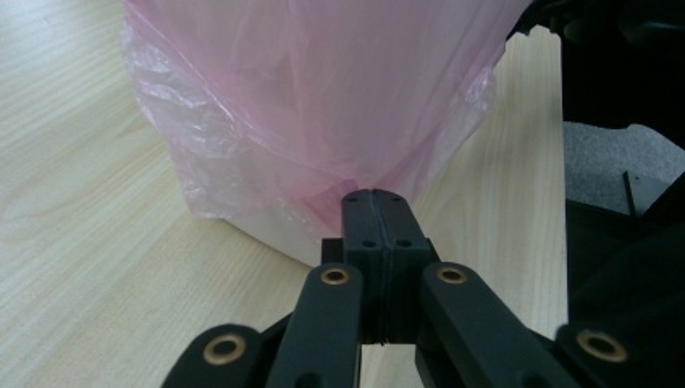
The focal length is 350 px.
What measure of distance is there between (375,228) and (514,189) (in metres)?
0.167

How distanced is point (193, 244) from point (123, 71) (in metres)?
0.164

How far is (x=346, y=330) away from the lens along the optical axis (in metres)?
0.057

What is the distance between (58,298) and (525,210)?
0.240 metres

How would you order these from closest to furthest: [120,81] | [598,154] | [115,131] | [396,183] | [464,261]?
[396,183]
[464,261]
[115,131]
[120,81]
[598,154]

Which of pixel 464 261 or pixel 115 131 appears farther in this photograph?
pixel 115 131

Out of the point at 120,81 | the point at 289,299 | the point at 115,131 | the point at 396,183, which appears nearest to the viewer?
the point at 396,183

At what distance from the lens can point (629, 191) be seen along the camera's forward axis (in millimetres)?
1249

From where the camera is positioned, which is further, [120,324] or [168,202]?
[168,202]

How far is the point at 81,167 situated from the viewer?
18.9cm

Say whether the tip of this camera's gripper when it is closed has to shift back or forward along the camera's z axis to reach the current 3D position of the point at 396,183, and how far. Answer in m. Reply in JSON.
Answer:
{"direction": "forward", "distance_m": 0.022}

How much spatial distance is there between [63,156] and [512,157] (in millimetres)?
278

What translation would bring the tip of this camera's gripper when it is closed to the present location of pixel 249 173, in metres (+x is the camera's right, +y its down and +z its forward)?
(-0.044, -0.014, 0.016)

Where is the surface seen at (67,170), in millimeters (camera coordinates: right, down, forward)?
(-147, -12, 186)

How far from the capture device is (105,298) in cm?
14.7

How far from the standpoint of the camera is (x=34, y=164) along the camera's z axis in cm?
18.6

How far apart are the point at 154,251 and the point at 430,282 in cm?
14.1

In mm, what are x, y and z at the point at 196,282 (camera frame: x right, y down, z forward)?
(-65, 40, 156)

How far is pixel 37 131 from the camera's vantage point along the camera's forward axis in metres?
0.202

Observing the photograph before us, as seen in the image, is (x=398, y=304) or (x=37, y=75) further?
(x=37, y=75)

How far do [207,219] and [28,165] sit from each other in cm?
10.3

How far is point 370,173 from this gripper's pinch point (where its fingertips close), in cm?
1.5

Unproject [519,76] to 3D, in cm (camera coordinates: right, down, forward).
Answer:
(16.5, -10.7, 32.0)

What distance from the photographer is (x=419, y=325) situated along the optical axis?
0.079m

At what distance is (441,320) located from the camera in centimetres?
6.2

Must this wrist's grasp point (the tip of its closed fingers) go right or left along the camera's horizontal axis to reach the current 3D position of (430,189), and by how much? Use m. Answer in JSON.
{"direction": "right", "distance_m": 0.043}

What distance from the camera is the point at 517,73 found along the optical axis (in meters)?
0.325
